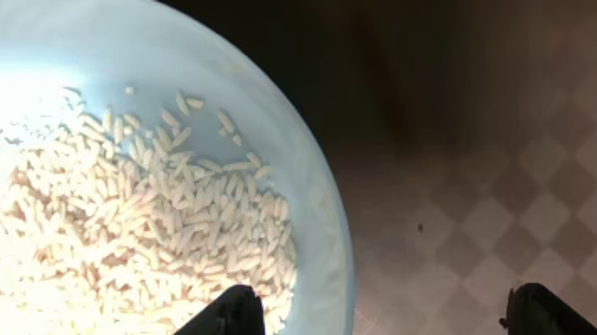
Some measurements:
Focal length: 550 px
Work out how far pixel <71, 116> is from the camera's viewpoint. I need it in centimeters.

14.8

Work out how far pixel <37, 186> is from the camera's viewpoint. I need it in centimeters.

14.7

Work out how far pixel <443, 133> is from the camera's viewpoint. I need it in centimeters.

15.1

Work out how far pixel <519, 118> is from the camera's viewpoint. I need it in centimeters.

15.0

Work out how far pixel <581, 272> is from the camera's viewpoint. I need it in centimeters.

15.4

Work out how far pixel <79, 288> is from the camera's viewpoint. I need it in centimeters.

14.1

